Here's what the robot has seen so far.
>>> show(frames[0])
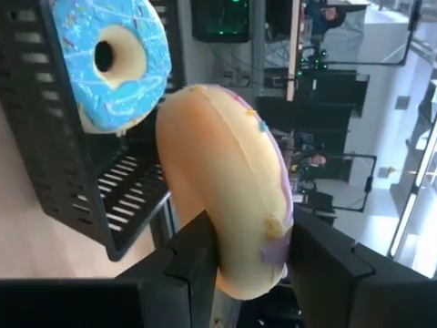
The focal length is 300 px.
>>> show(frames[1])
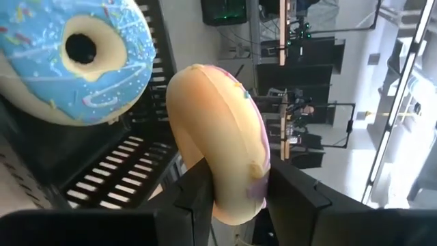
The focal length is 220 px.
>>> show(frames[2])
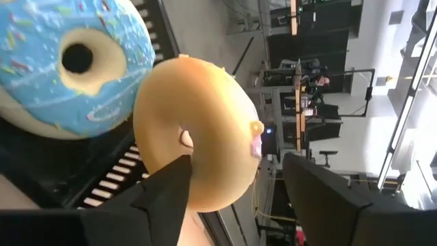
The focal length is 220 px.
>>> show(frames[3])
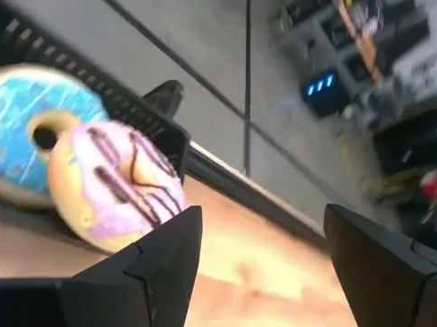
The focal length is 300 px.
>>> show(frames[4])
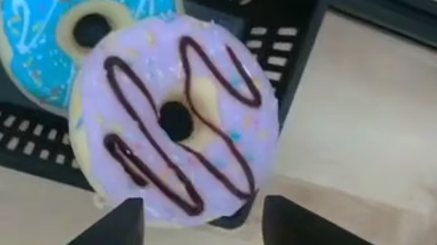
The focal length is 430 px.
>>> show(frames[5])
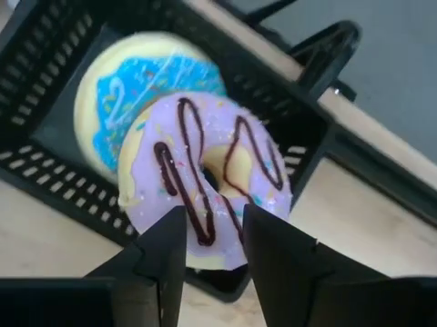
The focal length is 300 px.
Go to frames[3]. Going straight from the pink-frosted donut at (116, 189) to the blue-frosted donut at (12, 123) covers 6.8cm.
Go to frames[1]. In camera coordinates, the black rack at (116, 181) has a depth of 14.6cm.
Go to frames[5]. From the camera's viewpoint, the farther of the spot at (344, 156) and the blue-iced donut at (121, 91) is the spot at (344, 156).
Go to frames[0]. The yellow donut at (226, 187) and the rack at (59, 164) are 10.0cm apart.
